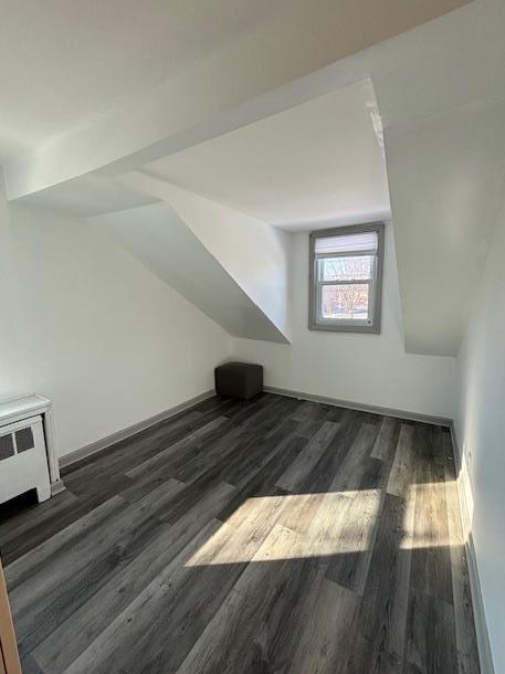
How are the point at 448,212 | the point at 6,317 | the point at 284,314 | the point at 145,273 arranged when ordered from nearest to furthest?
the point at 448,212 → the point at 6,317 → the point at 145,273 → the point at 284,314

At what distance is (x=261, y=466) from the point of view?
2.51 m

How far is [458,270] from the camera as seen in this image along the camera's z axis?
6.35ft

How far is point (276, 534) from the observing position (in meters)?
1.81

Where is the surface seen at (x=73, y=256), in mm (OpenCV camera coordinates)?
(-1487, -669, 2453)

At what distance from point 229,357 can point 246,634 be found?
329 centimetres

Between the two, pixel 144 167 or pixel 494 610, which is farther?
pixel 144 167

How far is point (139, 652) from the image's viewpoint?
4.05ft

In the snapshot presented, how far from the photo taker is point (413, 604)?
4.56ft

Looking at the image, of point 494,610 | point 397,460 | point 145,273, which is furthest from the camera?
point 145,273

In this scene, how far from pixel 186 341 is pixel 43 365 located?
1533 mm

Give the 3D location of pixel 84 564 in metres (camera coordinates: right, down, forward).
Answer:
(-0.92, 1.24, 1.64)

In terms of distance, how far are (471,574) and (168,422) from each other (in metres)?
2.78

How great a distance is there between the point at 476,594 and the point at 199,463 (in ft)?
6.30

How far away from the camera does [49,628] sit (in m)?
1.33

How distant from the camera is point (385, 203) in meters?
2.49

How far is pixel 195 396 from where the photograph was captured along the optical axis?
384 cm

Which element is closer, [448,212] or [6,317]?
[448,212]

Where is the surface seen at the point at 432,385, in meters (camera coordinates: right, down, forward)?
(1.94, 0.51, 3.14)

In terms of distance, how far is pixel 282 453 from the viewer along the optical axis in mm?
2692

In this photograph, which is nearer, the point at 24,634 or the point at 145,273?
the point at 24,634

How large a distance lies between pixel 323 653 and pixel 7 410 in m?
2.23

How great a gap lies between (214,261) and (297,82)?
5.74 ft
